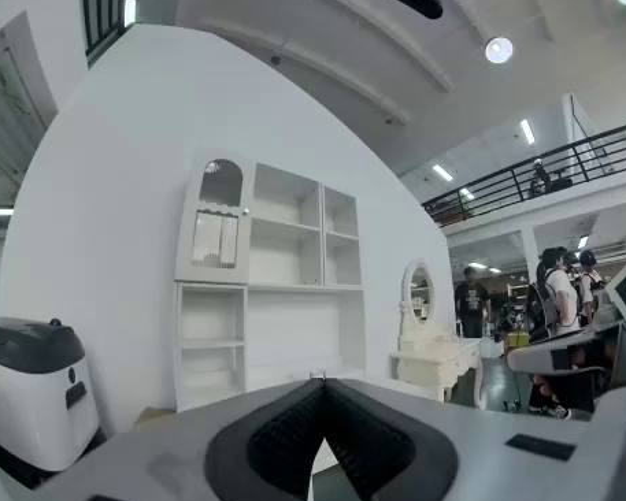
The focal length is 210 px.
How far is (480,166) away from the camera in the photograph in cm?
418.7

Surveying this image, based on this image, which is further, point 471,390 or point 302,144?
point 471,390

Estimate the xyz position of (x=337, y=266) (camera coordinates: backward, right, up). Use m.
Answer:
(-1.419, 0.170, -0.107)

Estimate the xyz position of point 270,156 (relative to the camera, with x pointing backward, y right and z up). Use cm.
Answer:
(-136.9, -28.8, 64.5)

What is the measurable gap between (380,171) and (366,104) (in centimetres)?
380.7

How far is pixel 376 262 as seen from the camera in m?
1.653

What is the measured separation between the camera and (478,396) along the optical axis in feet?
4.541

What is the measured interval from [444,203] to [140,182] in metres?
5.651

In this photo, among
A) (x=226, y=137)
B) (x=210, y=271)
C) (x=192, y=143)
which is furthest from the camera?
(x=226, y=137)

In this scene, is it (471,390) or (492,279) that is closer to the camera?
(471,390)

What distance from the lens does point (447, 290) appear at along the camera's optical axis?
2.268 metres

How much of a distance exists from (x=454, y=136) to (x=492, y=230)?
249.5 centimetres

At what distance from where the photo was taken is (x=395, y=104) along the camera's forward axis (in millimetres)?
4521

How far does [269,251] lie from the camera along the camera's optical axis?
1.207m

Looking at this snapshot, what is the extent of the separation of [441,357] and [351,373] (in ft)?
2.357

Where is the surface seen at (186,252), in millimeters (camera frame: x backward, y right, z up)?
(-746, -493, 2)

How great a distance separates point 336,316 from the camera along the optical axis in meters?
1.342

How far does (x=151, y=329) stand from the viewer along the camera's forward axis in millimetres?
780

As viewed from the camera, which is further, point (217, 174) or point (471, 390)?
point (471, 390)

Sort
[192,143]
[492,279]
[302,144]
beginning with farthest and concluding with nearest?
[492,279] → [302,144] → [192,143]

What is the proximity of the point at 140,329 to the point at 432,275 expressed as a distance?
7.869 ft

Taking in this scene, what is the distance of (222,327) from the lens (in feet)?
3.184

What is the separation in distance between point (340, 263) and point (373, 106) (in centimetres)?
514.9
